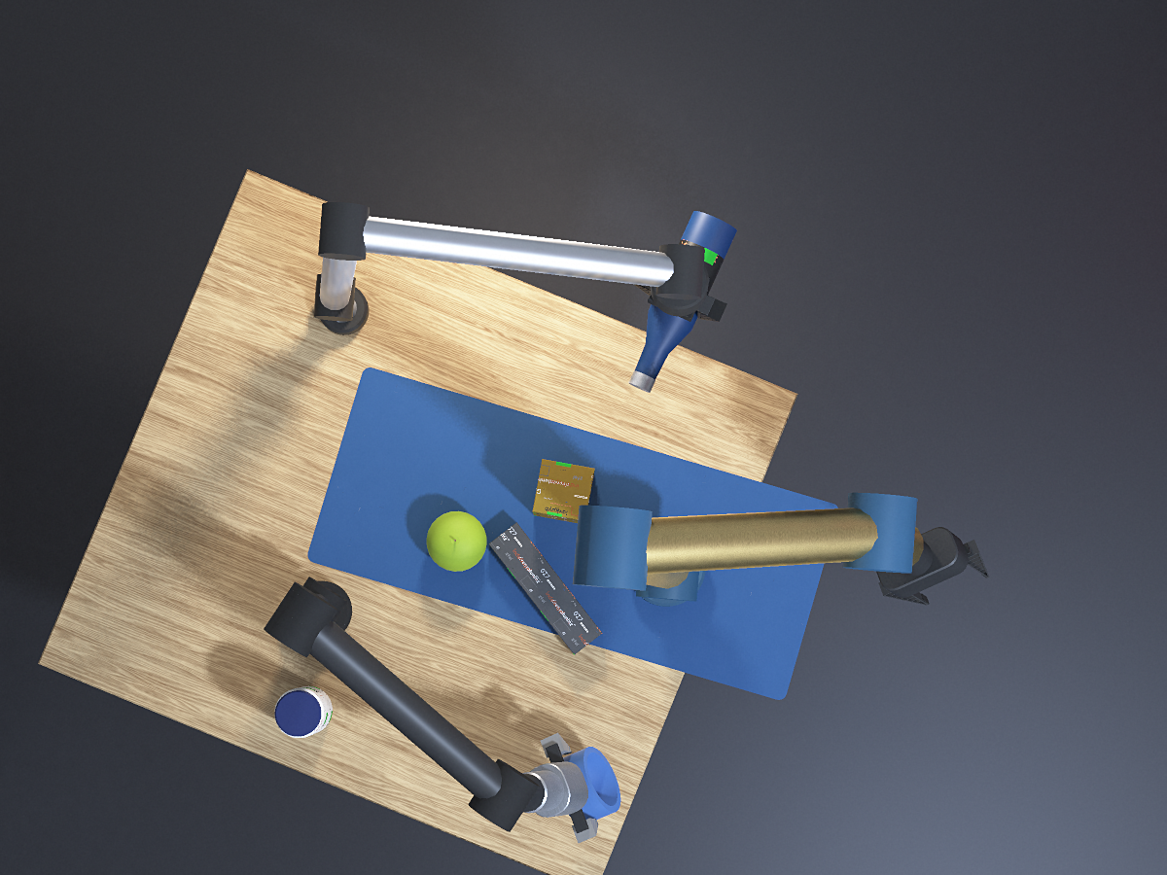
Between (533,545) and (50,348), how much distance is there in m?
1.215

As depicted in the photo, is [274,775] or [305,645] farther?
[274,775]

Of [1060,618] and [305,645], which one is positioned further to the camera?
[1060,618]

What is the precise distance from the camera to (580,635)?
3.670m

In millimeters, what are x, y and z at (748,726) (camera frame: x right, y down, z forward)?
(274, 481, 4478)

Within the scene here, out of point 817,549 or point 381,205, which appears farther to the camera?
point 381,205

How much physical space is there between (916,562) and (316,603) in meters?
0.716

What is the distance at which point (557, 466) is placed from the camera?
3596mm

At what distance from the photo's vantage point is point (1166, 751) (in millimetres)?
4477

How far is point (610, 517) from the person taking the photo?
295.1cm

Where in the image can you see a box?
(545, 588)

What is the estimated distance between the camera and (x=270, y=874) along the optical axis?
14.630 feet

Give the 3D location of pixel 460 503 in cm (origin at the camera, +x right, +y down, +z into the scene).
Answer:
(-17.0, 9.1, 371.9)

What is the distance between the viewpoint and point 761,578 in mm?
3713

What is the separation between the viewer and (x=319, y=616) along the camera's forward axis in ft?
10.498

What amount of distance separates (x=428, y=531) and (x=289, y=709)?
12.35 inches

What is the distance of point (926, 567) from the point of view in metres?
3.271

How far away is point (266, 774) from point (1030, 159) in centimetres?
164.2
